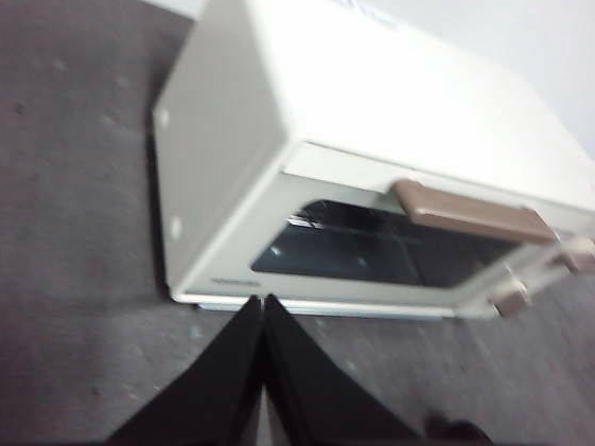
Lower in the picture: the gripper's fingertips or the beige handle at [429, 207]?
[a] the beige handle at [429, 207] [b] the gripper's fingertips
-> [b] the gripper's fingertips
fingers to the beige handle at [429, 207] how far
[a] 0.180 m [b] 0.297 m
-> [a] 0.180 m
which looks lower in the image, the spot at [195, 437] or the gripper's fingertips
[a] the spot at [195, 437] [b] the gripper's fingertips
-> [a] the spot at [195, 437]
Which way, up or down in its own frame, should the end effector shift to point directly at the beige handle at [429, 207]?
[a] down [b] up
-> [a] down
